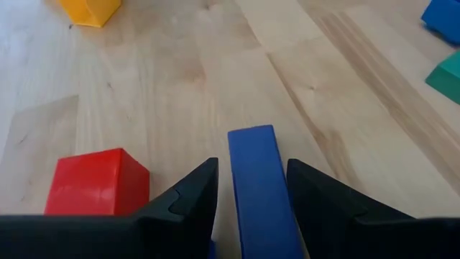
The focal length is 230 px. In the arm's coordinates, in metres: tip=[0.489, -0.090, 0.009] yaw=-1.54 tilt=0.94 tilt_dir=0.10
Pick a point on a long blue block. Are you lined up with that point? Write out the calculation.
Long blue block: at (260, 188)
Going straight down, the gripper lands at: (253, 172)
Error right in the image: about 0.003 m
Error up in the image: about -0.008 m
Image right, in the arm's axes = (cos(yaw), sin(yaw)) = (cos(-1.54), sin(-1.54)) = (0.031, -1.000)
Image up, in the arm's axes = (-sin(yaw), cos(yaw)) = (1.000, 0.031)
Move = error right * image right + error up * image up = 0.003 * (0.031, -1.000) + (-0.008) * (1.000, 0.031) = (-0.008, -0.003) m
Goal = tip + move = (0.489, -0.090) + (-0.008, -0.003) = (0.481, -0.093) m
Distance to move = sqrt((-0.008)^2 + (-0.003)^2) = 0.009 m
Lined up (within 0.02 m)? 0.009 < 0.02, so yes
